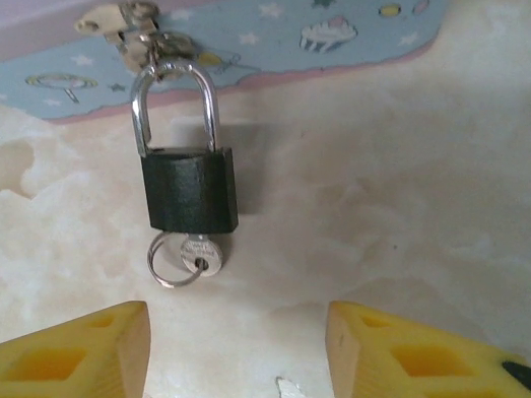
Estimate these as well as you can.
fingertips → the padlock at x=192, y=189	0.042 m
